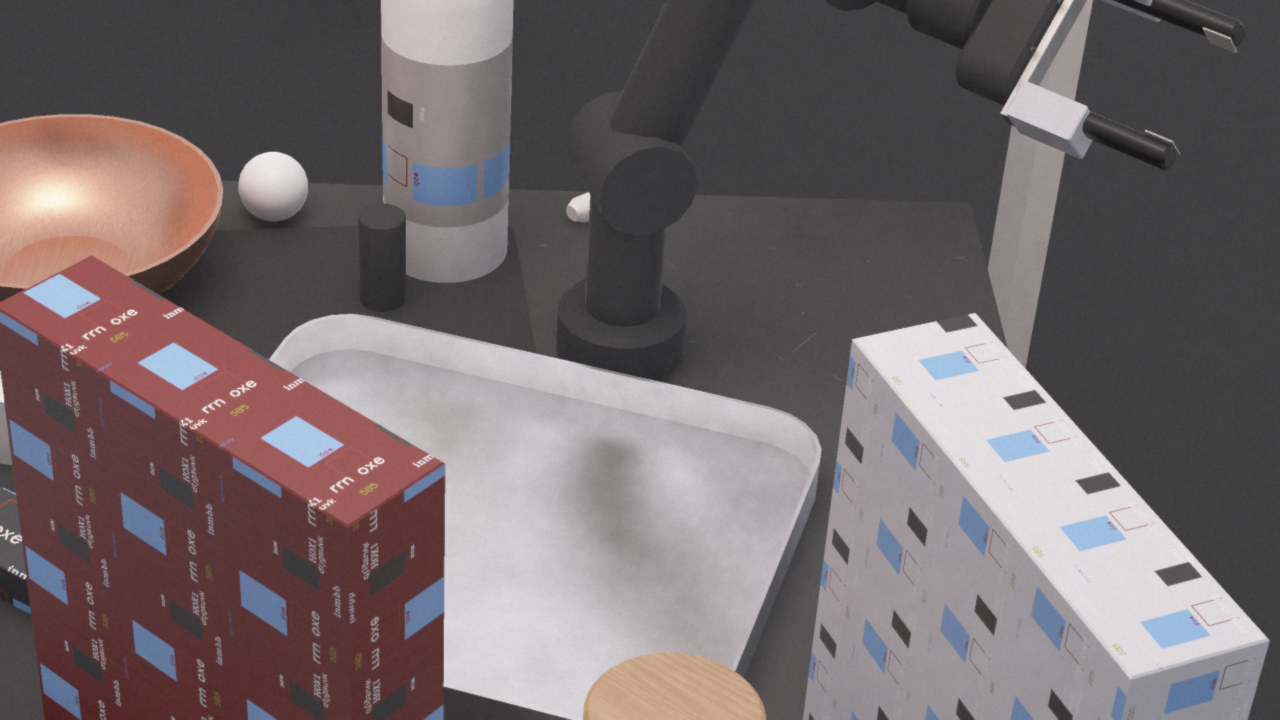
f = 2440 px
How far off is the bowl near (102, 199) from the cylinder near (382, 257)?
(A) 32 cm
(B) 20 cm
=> B
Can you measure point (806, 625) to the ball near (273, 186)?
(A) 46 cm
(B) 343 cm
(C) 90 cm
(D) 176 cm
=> A
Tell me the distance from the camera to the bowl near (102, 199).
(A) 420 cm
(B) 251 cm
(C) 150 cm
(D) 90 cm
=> C
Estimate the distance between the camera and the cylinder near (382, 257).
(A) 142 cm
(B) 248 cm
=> A
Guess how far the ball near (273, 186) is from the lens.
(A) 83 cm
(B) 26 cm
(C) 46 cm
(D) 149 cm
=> D
